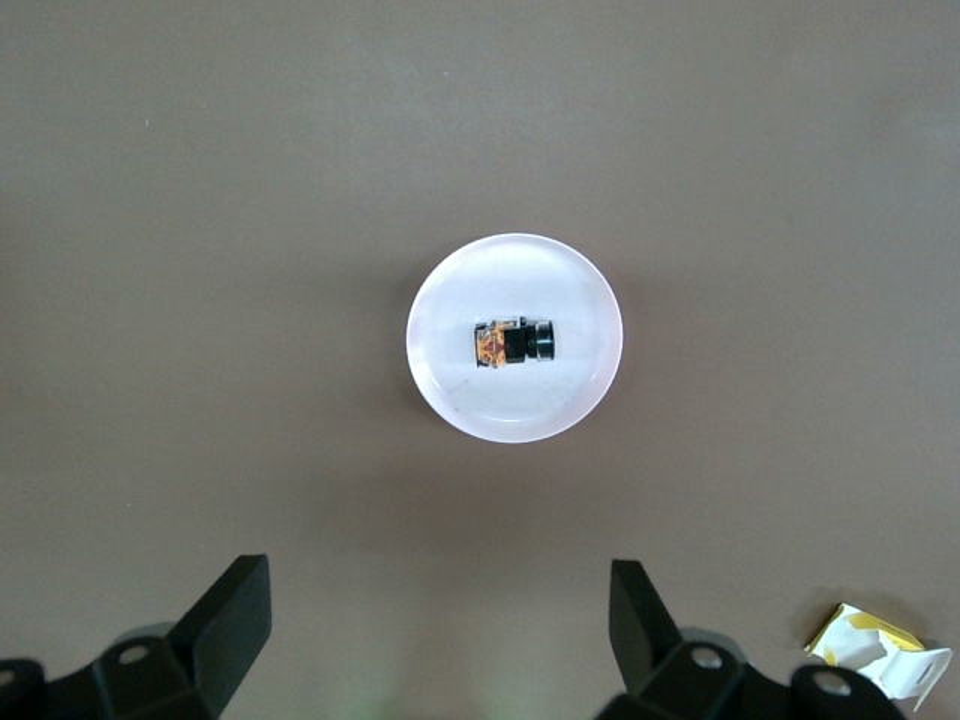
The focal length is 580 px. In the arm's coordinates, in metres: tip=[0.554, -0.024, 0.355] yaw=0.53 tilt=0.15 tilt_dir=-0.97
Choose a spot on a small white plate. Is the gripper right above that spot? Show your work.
Small white plate: at (501, 276)
Spot straight below the gripper: (462, 324)
Gap right in the image ≈ 0.034 m
Gap up in the image ≈ 0.042 m
Image right, in the arm's axes = (cos(yaw), sin(yaw)) = (cos(0.53), sin(0.53)) = (0.863, 0.506)
Image up, in the arm's axes = (-sin(yaw), cos(yaw)) = (-0.506, 0.863)
Move = gap right × image right + gap up × image up = 0.034 × (0.863, 0.506) + 0.042 × (-0.506, 0.863) = (0.008, 0.053) m
New position = tip + move = (0.554, -0.024) + (0.008, 0.053) = (0.562, 0.029) m
Distance to move = √(0.008² + 0.053²) = 0.054 m
Lined up (within 0.02 m)? 0.054 ≥ 0.02, so no
